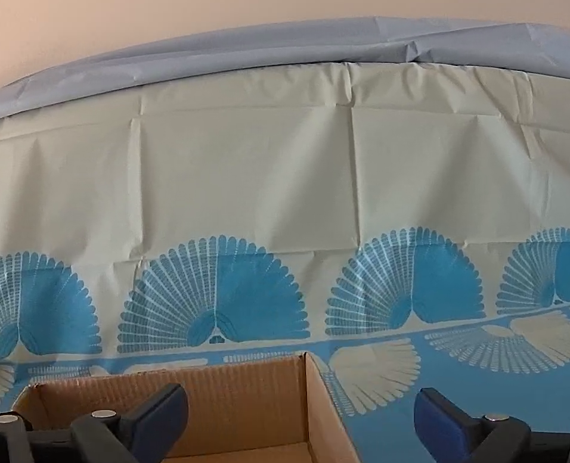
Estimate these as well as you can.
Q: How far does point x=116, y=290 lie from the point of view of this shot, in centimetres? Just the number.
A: 59.1
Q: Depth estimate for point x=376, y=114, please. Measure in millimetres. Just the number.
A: 668
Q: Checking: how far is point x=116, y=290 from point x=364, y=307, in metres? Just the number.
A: 0.361
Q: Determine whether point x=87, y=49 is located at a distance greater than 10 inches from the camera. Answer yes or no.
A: Yes
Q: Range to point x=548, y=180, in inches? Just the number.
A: 27.3
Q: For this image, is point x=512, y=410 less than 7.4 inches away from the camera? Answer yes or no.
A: No
